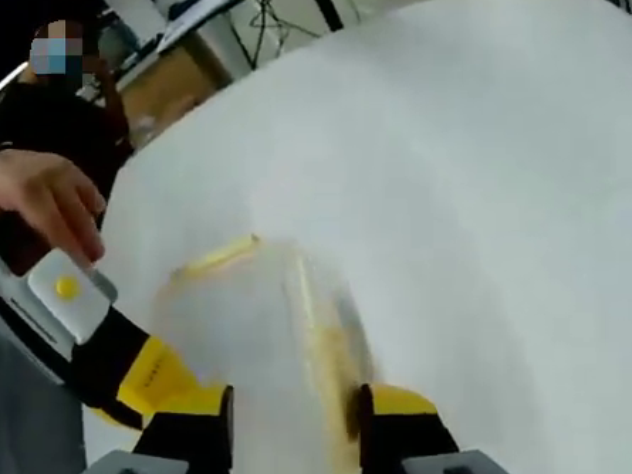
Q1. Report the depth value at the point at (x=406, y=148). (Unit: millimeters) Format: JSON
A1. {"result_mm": 241}

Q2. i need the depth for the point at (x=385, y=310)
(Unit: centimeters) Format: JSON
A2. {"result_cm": 18.3}

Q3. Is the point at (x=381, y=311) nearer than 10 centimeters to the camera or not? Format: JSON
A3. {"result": false}

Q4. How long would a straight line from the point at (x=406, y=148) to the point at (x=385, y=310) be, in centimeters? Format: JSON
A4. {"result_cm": 13.9}

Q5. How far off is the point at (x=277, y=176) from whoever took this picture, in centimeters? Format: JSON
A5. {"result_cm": 28.4}

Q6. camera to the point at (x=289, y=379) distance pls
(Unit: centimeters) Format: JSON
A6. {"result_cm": 18.2}

